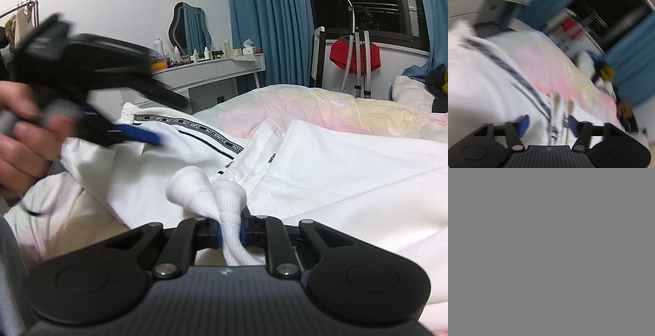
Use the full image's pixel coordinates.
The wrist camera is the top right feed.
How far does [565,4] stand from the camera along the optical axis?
1286 mm

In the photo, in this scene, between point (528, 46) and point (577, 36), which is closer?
point (528, 46)

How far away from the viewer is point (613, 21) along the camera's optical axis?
134.1cm

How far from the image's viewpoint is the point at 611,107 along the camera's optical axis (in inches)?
27.60

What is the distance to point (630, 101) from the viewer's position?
1698mm

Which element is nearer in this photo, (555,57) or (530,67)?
(530,67)

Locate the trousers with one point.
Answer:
[477,85]

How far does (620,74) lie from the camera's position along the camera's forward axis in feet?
5.107

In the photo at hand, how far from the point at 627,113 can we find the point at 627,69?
0.801 meters

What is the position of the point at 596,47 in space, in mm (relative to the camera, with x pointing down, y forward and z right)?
(-602, 1533, 734)

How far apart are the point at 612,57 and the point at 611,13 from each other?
806 mm

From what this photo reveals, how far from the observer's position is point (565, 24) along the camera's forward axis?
1.304 m

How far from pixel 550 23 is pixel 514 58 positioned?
1.168m

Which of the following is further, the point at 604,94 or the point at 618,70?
the point at 618,70

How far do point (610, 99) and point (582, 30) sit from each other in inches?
37.93

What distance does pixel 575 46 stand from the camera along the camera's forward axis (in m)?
1.621

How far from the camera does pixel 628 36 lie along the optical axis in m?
1.150

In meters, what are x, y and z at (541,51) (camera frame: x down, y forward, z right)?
(-0.155, 0.477, -0.045)
